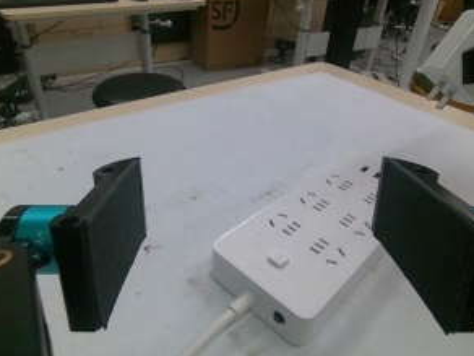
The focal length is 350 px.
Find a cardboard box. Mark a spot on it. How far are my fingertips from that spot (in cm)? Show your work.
Where the fingertips would meet: at (260, 183), depth ≈ 11.2 cm
Cardboard box: at (229, 21), depth ≈ 258.9 cm
Ahead = object depth − fingertip depth = 258.9 − 11.2 = 247.7 cm
Right of the fingertips ≈ -0.7 cm
Down from the fingertips ≈ -114.3 cm
Straight-line distance = √(ahead² + right² + down²) = √(247.7² + (-0.7)² + (-114.3)²) = 272.8 cm
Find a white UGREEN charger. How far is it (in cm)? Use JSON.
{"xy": [296, 256], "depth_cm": 25.0}
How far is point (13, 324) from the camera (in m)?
0.050
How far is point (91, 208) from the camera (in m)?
0.075
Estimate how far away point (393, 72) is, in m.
2.704
